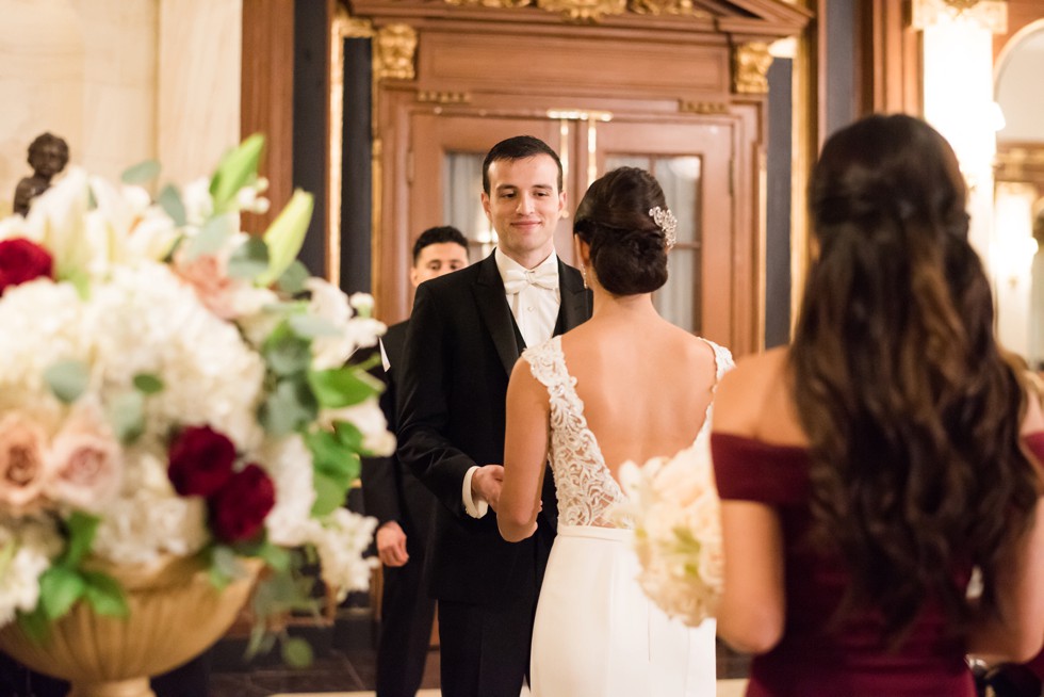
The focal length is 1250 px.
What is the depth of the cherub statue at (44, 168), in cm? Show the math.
Edge pixels: (67, 143), (12, 211)
Real span ≈ 37.0 cm
Apparent span = sqrt((67 - 12)^2 + (211 - 143)^2) = 87 px
Distance from the camera = focal length * real span / apparent span = 1250 * 37.0 / 87 = 531.6 cm
